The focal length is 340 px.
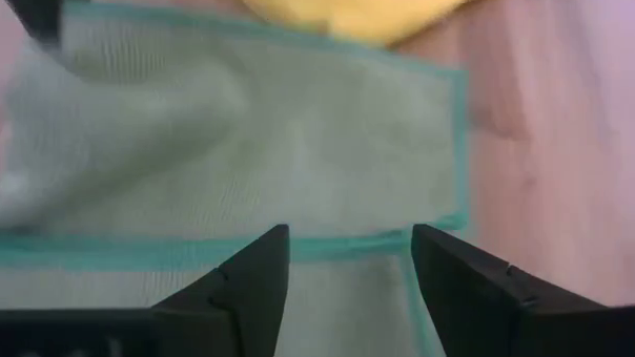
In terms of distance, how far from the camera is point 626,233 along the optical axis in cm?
16.3

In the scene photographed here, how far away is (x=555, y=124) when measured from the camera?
0.187 m

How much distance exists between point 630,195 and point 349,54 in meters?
0.162

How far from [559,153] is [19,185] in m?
0.251

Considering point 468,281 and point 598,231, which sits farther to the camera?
point 598,231

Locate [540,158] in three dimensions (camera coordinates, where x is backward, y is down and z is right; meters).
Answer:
(-0.177, -0.011, 0.118)

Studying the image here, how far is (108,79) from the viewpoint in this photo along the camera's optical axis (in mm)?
137

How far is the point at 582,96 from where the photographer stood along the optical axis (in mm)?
198

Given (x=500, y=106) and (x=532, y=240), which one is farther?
(x=500, y=106)

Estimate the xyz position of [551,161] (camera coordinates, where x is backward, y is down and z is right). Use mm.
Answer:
(-177, -9, 123)

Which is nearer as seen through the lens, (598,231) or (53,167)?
(53,167)

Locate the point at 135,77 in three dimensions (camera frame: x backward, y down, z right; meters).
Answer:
(-0.140, -0.042, -0.076)

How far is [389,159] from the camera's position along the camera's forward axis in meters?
0.167

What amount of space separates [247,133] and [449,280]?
113 mm

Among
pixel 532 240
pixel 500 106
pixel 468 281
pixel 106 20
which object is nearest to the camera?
pixel 468 281

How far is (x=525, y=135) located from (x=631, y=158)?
6.0cm

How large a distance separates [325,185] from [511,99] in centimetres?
12.2

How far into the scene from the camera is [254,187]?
0.154 meters

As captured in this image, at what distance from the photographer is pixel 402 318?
0.137 m

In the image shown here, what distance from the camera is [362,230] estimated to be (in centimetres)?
15.1

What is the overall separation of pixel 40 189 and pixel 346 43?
0.154m

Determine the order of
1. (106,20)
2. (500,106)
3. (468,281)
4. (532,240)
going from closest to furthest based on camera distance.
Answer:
(468,281) → (106,20) → (532,240) → (500,106)

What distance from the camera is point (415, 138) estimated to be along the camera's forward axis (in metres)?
0.173
